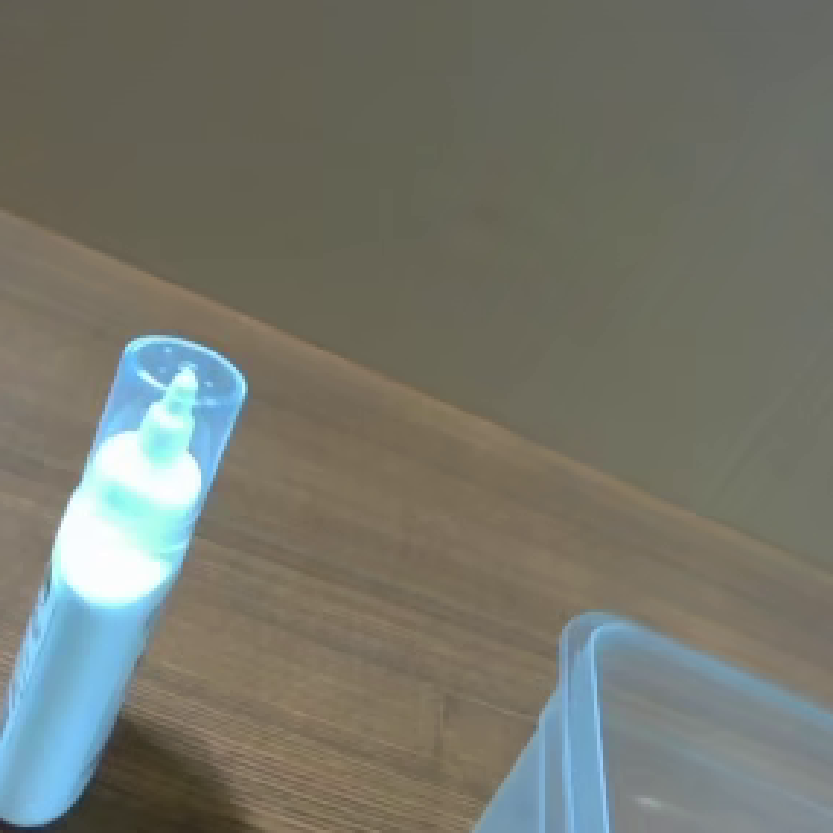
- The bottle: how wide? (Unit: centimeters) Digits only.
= 2.7
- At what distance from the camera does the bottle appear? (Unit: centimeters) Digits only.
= 22.1
